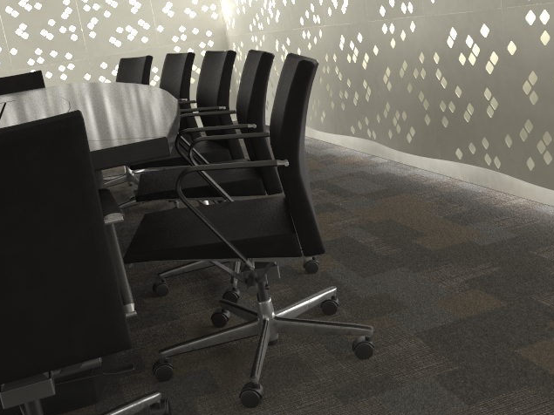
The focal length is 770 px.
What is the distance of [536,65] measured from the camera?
2.72 m

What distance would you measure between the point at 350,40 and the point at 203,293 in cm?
208

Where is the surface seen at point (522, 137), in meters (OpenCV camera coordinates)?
(0.96, -0.28, 3.01)

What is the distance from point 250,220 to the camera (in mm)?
1909

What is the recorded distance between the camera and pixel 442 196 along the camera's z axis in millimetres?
3313

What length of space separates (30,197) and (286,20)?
4.02m

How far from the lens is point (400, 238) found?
2835mm

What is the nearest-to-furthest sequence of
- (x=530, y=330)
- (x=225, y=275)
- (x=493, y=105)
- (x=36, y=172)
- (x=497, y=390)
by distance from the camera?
(x=36, y=172)
(x=497, y=390)
(x=530, y=330)
(x=225, y=275)
(x=493, y=105)

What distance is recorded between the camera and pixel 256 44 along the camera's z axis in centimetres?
597

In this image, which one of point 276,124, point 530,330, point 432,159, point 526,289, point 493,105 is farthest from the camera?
point 432,159

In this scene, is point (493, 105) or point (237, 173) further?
point (493, 105)

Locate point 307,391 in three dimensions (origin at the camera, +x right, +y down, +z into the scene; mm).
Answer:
(72, 433, 1818)

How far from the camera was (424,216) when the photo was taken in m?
3.06

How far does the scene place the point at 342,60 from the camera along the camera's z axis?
14.3 ft

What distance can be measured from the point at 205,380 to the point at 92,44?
16.3 ft

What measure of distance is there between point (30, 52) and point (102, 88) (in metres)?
2.99

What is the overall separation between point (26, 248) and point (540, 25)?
201 cm

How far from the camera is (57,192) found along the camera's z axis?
4.38ft

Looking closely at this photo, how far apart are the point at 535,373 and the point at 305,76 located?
0.84m

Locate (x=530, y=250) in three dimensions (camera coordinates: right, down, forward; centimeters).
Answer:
(82, 14, 249)

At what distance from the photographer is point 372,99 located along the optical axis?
13.5 feet

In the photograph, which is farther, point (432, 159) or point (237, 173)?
point (432, 159)

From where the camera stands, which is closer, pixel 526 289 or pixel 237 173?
pixel 526 289
